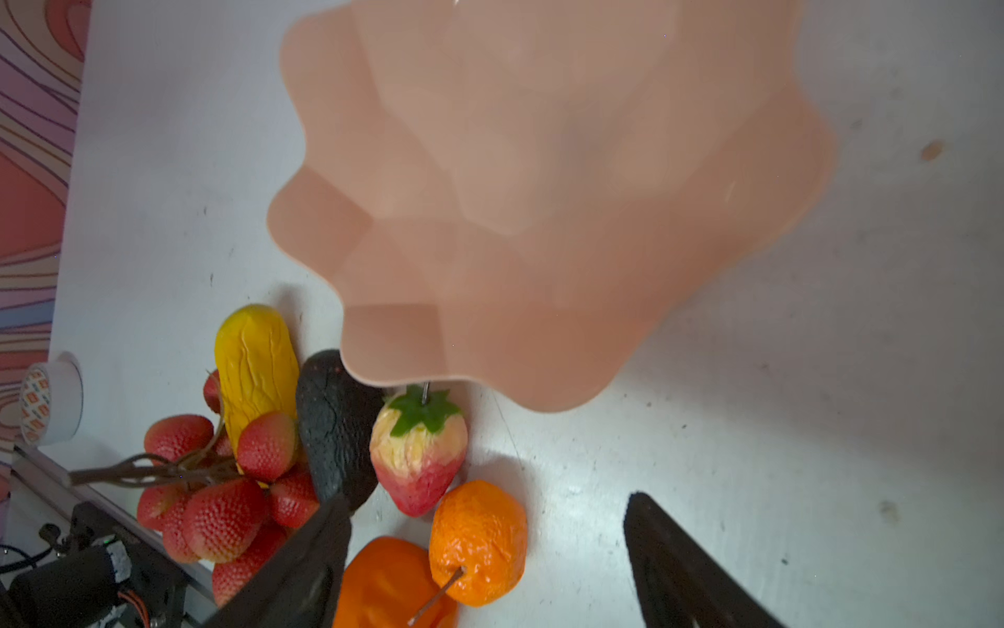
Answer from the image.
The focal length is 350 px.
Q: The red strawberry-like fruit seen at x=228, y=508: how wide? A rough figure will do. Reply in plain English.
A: I'd put it at 38 millimeters.
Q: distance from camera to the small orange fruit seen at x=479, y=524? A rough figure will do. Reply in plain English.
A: I'd say 172 millimeters.
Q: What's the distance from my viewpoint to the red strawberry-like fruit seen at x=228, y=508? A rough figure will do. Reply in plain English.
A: The red strawberry-like fruit seen at x=228, y=508 sits about 188 millimeters away.
